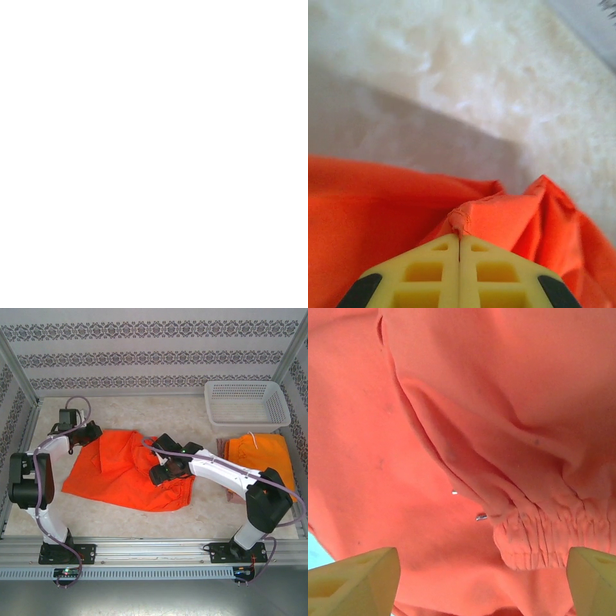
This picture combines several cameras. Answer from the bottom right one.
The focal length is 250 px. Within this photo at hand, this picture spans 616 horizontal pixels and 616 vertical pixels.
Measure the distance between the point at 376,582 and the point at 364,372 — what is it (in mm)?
159

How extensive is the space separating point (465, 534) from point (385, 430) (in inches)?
3.78

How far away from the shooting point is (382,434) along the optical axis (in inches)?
7.59

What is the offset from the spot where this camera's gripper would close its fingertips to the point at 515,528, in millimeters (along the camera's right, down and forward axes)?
(22, 1, 47)

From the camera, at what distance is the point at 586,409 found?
127mm

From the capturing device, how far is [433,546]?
0.626 ft

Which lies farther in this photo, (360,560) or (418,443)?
(418,443)

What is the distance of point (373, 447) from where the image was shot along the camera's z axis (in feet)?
0.64

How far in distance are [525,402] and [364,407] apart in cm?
12.2

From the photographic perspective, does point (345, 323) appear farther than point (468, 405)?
Yes

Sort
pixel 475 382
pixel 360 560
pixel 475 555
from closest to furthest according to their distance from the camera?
pixel 360 560
pixel 475 382
pixel 475 555

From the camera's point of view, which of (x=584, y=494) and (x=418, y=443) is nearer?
(x=584, y=494)

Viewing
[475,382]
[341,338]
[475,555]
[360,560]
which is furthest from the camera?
[341,338]

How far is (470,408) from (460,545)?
0.10 meters

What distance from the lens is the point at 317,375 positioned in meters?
0.20

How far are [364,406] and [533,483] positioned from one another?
136mm

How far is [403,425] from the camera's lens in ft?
0.62

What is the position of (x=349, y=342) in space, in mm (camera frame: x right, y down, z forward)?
(-82, -87, 190)

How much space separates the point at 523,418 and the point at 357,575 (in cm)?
10.5

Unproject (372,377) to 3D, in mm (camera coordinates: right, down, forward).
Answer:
(-65, -62, 189)

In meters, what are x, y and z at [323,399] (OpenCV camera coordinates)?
(-0.105, -0.047, 0.199)

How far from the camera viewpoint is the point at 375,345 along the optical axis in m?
0.19

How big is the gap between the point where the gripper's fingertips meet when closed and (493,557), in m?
0.07

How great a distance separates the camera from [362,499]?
0.660ft

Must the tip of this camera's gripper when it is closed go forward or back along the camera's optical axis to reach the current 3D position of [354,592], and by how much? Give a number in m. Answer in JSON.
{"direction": "back", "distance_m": 0.028}

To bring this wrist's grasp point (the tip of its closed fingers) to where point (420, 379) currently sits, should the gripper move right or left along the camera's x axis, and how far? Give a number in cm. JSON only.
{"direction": "left", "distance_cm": 3.0}

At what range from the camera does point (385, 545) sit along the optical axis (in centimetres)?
20.1
